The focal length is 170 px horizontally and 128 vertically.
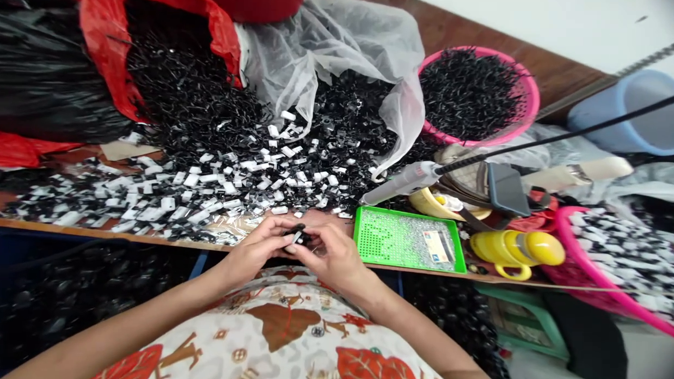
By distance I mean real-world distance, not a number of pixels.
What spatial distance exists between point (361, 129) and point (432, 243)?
1.337 ft

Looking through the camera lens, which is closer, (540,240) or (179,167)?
(179,167)

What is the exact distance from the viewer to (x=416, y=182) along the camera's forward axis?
0.751 feet

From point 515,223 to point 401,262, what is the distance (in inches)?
12.86

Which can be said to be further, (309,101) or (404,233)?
(404,233)

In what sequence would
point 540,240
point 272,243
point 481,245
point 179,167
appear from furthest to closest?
point 481,245, point 540,240, point 179,167, point 272,243

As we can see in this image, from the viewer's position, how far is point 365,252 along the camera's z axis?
369 millimetres

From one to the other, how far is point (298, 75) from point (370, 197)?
37.2 cm

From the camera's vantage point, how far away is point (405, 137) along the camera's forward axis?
39.0cm

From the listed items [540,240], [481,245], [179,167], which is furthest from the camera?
[481,245]

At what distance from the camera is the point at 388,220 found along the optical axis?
421 millimetres

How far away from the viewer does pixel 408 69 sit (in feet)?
1.251

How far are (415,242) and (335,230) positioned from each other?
252 mm

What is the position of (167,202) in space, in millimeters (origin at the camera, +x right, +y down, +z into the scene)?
(-304, 32, 290)

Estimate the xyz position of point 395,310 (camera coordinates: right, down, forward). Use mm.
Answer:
(78, 216, 237)

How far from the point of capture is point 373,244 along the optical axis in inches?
15.04

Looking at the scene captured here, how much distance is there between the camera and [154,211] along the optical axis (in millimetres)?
283

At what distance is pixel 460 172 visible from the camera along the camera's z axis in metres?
0.401

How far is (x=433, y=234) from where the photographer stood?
1.388 feet

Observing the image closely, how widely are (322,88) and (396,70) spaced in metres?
0.179

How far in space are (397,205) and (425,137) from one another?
258 mm

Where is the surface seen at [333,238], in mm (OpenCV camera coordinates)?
(-5, 90, 237)

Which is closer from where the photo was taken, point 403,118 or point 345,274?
point 345,274
